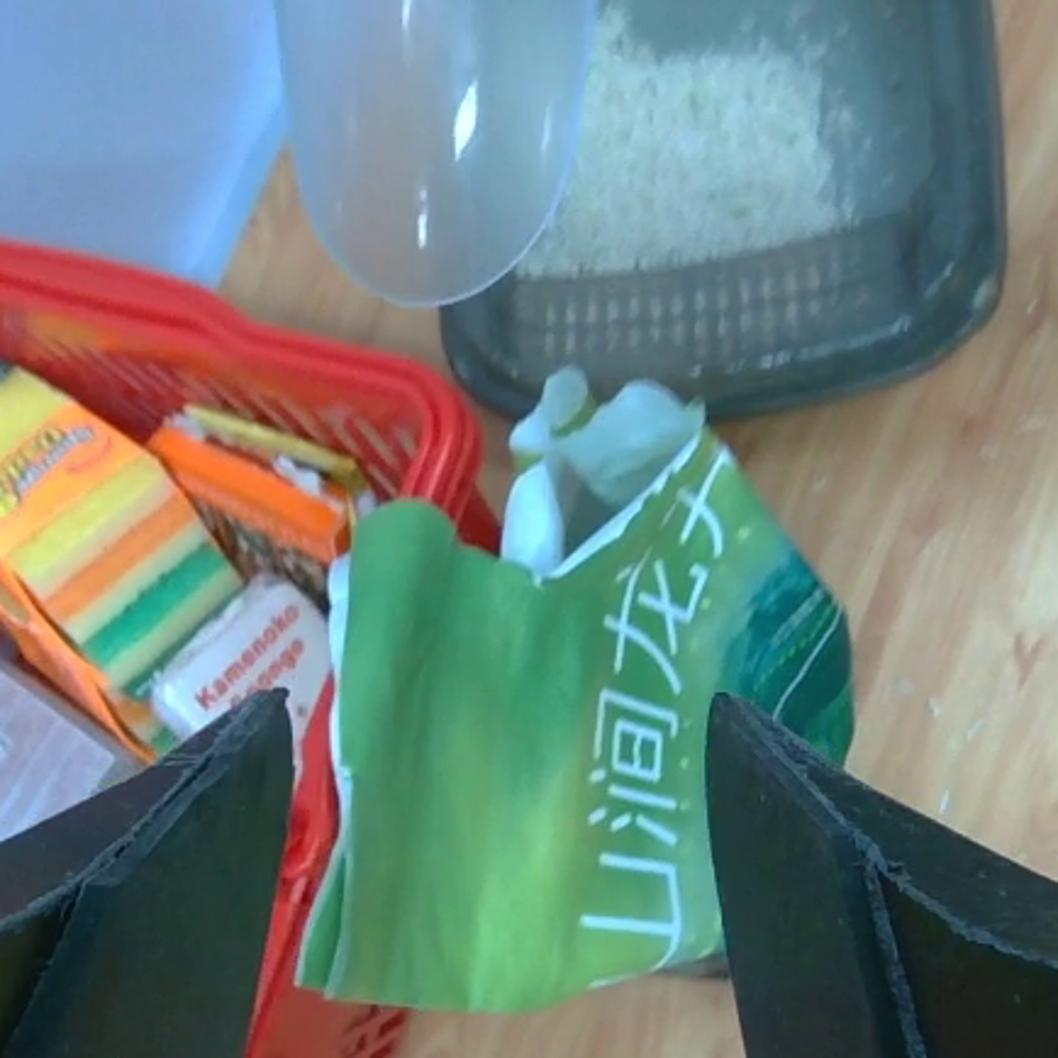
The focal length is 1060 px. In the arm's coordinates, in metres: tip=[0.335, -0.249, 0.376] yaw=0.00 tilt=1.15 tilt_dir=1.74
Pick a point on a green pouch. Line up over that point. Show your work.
Green pouch: pixel (535, 664)
Where the gripper would land: (785, 806)
Offset right in the image ≈ -0.046 m
Offset up in the image ≈ 0.034 m
Image right, in the arm's axes = (cos(yaw), sin(yaw)) = (cos(0.00), sin(0.00)) = (1.000, 0.000)
Image up, in the arm's axes = (-sin(yaw), cos(yaw)) = (0.000, 1.000)
Move = offset right × image right + offset up × image up = -0.046 × (1.000, 0.000) + 0.034 × (0.000, 1.000) = (-0.046, 0.034) m
Target = tip + move = (0.335, -0.249) + (-0.046, 0.034) = (0.289, -0.215) m
Distance to move = √((-0.046)² + 0.034²) = 0.057 m
Lined up before the move (within 0.02 m)? 0.057 ≥ 0.02, so no
